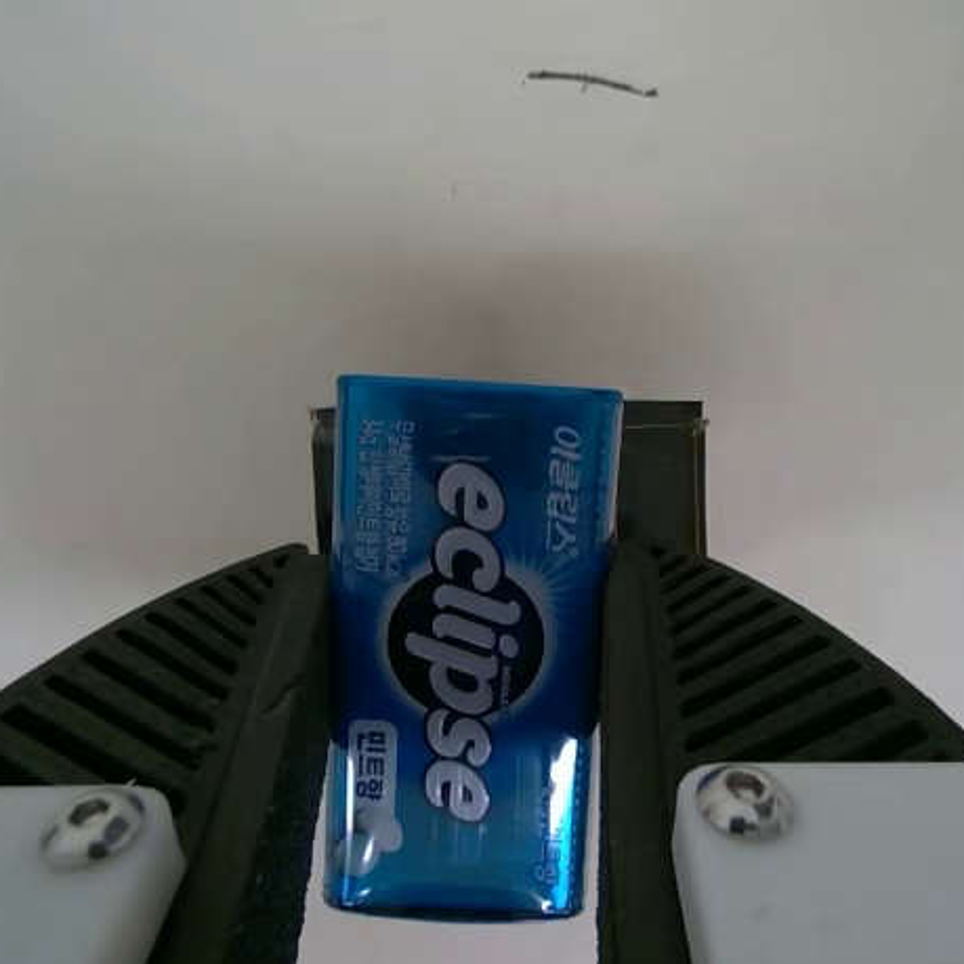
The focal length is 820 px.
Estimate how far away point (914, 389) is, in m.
0.156
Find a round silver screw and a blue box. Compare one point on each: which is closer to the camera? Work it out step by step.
Round silver screw: pixel (742, 799), depth ≈ 6.6 cm
Blue box: pixel (475, 488), depth ≈ 11.3 cm
Compare the depths: 6.6 < 11.3
Closer to the camera: round silver screw
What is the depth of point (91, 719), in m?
0.084
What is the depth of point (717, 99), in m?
0.147
